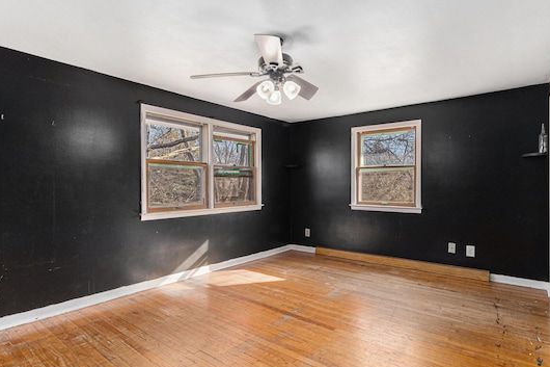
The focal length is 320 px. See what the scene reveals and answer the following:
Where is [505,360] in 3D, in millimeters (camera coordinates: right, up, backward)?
(1623, -1243, -2164)

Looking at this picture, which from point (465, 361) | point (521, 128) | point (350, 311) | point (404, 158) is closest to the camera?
point (465, 361)

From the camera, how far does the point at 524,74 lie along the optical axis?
3.45 metres

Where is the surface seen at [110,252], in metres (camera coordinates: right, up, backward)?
(-1.82, -0.76, -3.50)

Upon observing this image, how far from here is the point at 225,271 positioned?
458 cm

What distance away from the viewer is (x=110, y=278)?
349cm

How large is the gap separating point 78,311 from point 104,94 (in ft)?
7.50

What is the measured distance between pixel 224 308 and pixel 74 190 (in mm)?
1936

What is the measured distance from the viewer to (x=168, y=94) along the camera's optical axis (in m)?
4.14

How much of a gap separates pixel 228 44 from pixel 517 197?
3825mm

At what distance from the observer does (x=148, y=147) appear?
3965 millimetres

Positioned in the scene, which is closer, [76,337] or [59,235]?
[76,337]

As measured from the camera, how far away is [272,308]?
3183mm

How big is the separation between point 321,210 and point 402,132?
6.18 feet

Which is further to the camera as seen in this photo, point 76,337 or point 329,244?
point 329,244

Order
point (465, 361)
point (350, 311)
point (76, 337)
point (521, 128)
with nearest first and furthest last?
point (465, 361) < point (76, 337) < point (350, 311) < point (521, 128)

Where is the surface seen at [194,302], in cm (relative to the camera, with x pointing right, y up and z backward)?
(-86, -128, -337)

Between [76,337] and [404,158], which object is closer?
[76,337]

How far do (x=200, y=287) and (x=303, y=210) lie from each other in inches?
104

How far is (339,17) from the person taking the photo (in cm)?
231

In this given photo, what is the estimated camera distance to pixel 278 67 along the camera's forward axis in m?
2.63

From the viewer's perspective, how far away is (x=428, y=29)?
249 cm

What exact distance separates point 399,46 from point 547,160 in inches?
97.1
